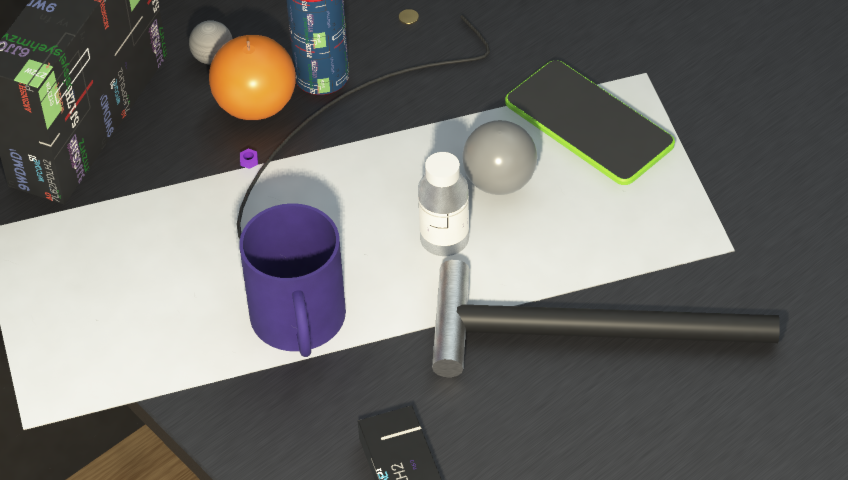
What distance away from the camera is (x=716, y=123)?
2.13 m

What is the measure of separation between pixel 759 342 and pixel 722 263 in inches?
3.93

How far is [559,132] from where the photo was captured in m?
2.12

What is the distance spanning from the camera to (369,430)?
74.24 inches

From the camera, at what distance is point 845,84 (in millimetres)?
2161

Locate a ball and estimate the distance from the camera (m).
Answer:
(499, 157), 2.031 m

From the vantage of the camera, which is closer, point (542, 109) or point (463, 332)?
point (463, 332)

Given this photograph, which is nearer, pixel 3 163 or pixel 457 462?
pixel 457 462

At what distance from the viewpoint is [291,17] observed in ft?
6.89

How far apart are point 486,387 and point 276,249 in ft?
0.74

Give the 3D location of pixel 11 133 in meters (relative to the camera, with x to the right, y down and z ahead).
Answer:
(-0.374, -0.097, 2.038)

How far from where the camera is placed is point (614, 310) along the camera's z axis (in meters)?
1.96

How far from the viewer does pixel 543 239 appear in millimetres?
2047

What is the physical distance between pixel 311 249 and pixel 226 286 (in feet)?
0.30

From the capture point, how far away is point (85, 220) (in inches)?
81.76

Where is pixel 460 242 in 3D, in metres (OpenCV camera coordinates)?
(0.033, 0.002, 2.031)

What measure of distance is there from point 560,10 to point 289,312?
49.0cm
